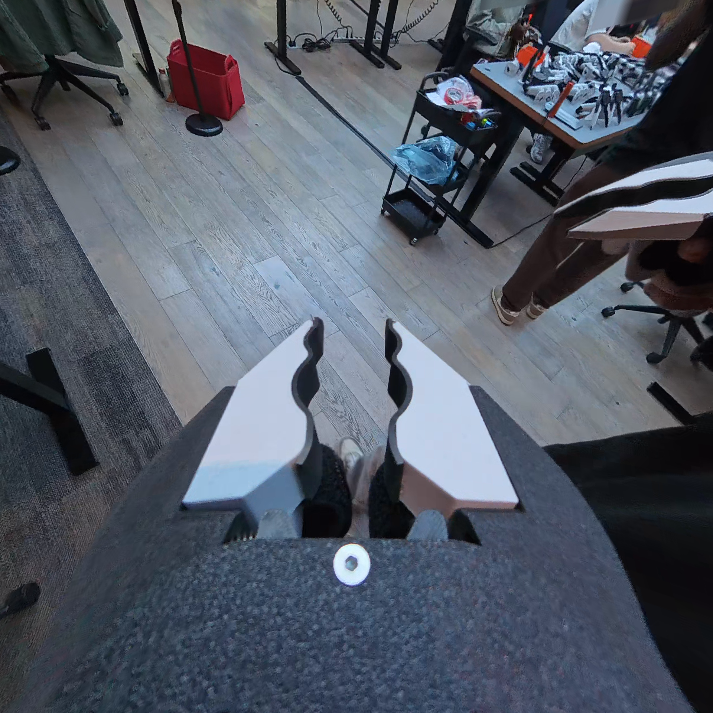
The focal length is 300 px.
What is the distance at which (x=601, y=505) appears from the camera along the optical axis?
22.2 centimetres

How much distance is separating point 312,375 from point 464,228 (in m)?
2.42

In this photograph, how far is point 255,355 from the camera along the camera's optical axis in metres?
1.42

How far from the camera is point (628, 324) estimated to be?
2042mm

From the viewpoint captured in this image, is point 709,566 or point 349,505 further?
point 349,505

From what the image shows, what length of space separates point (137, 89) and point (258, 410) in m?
3.33

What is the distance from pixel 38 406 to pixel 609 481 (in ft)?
5.02

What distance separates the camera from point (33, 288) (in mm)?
1375

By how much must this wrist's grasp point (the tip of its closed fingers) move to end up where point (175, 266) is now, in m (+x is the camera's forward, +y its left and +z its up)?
(1.417, 0.950, 0.456)

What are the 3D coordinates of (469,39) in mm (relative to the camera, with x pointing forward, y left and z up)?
(1883, -714, 1998)

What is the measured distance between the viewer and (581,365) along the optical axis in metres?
1.79

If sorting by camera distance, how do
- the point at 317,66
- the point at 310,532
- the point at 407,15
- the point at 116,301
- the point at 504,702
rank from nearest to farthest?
the point at 504,702 < the point at 310,532 < the point at 116,301 < the point at 317,66 < the point at 407,15

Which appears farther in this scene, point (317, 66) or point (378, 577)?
point (317, 66)

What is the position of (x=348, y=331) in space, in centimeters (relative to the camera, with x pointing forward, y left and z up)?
(158.7, 4.0, 13.3)

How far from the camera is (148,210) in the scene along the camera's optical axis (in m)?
1.71

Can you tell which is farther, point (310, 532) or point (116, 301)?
point (116, 301)

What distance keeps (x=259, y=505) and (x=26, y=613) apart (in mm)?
1492

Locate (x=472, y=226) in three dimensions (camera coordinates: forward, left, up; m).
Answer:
(2.154, -0.838, 0.934)

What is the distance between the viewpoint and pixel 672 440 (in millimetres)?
238

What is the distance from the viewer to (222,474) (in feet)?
0.22

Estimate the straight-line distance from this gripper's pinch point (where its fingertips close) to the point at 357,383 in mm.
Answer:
1315

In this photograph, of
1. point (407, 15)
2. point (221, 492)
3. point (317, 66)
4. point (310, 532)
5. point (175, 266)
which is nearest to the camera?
point (221, 492)

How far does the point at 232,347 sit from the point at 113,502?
0.72 m

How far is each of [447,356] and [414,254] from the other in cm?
75.7

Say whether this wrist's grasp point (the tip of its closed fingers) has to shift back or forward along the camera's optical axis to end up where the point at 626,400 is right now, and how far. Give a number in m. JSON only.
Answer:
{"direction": "forward", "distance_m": 1.581}

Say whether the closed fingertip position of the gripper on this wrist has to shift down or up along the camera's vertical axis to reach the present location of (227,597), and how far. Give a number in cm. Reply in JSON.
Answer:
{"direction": "down", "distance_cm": 5.1}

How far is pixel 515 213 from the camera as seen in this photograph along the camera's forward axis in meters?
2.41
